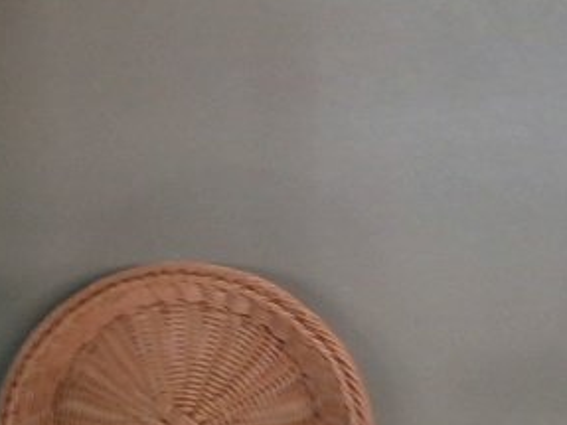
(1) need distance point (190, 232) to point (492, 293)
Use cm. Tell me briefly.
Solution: Around 25 centimetres.
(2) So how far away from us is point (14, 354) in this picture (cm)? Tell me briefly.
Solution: It's about 62 centimetres away.
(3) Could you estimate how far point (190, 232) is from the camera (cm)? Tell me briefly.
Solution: About 63 centimetres from the camera.
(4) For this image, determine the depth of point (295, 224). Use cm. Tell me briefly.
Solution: Roughly 64 centimetres.
